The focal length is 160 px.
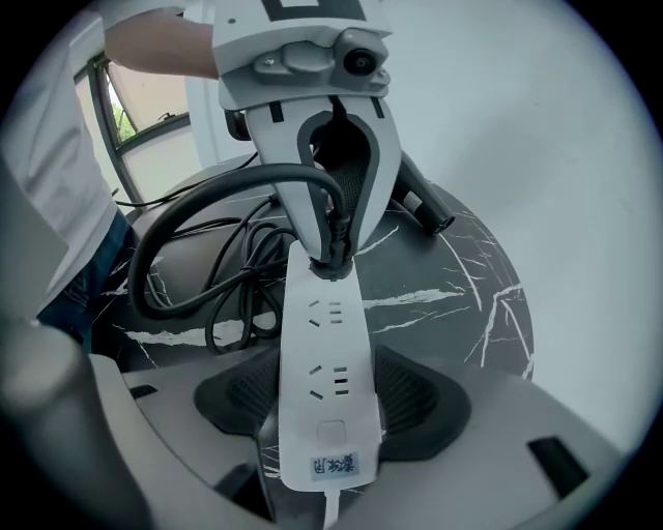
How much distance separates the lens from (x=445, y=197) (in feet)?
1.124

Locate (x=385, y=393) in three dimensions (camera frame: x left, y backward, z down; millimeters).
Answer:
(-30, -66, 67)

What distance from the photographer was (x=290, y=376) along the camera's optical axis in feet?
0.249

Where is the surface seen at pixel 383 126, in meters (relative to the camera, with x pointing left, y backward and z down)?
(-0.034, -0.075, -0.087)

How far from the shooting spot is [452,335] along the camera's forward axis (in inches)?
4.83

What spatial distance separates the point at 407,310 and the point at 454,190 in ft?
1.908

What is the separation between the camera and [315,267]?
0.106m

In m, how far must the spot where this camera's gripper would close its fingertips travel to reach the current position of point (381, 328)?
0.054

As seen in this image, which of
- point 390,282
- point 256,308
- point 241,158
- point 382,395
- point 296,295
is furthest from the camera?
point 241,158

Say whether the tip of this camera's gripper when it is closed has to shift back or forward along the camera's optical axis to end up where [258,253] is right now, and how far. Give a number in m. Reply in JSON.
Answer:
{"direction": "forward", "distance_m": 0.041}

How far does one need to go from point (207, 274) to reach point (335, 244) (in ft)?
0.444

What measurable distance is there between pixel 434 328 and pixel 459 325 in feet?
0.118

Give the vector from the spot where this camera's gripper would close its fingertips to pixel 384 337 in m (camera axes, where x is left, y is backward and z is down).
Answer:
(-0.053, -0.012, 0.006)

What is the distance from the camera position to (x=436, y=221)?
0.613 feet

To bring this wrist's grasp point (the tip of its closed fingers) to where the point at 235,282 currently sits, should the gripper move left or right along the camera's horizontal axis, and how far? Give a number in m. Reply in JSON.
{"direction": "left", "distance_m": 0.061}

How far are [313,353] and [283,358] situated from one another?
0.058 feet

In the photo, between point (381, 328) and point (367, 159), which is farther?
point (381, 328)

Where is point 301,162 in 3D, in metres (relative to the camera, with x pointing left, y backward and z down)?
(0.015, -0.073, -0.056)

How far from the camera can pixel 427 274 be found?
166 millimetres

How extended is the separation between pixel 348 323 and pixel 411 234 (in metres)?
0.177

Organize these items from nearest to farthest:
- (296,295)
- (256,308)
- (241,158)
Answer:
1. (296,295)
2. (256,308)
3. (241,158)

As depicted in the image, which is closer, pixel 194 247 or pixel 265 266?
pixel 265 266

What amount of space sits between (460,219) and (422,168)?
364mm

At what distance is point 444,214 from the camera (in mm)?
182

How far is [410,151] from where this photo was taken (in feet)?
1.570

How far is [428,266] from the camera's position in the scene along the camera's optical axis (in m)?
0.174

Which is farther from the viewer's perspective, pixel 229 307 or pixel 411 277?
pixel 411 277
